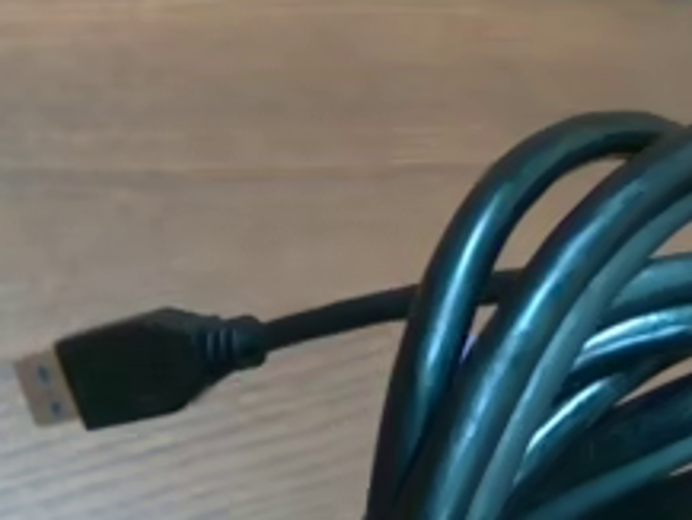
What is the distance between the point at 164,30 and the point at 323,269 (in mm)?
186

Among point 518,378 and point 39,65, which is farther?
point 39,65

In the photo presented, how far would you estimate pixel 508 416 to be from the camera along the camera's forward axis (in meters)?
0.083

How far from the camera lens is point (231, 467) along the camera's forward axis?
0.486 meters

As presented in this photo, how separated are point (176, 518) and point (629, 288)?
401 mm

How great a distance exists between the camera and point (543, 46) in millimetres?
776

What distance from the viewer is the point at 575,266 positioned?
0.086 m

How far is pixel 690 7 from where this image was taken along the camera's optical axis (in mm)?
886

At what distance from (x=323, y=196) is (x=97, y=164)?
5.06 inches

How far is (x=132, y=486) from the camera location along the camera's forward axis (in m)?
0.464

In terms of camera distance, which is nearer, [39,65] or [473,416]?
[473,416]

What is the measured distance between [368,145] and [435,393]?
0.565 metres

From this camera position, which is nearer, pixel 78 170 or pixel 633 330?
pixel 633 330

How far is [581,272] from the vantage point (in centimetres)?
8.7

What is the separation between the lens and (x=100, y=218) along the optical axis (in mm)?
543

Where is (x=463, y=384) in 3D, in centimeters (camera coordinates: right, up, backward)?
(1.0, -1.0, -8.4)

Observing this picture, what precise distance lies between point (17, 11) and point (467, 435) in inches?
22.81

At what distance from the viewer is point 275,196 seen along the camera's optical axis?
0.594 metres

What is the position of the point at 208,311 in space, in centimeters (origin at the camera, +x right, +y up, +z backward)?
(-6.9, -2.6, -53.2)

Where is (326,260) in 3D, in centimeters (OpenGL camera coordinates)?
(-1.0, 0.0, -58.0)

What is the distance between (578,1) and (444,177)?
26.4 centimetres
